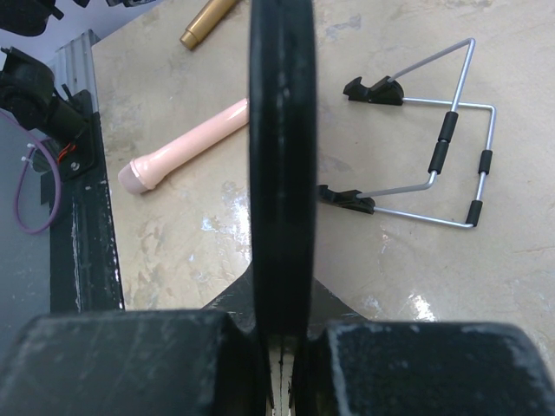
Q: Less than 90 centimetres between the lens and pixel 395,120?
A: Yes
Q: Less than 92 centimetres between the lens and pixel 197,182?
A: Yes
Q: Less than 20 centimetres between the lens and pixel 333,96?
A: No
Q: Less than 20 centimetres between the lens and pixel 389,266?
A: No
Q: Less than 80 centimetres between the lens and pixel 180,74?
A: Yes
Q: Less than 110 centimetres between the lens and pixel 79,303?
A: Yes
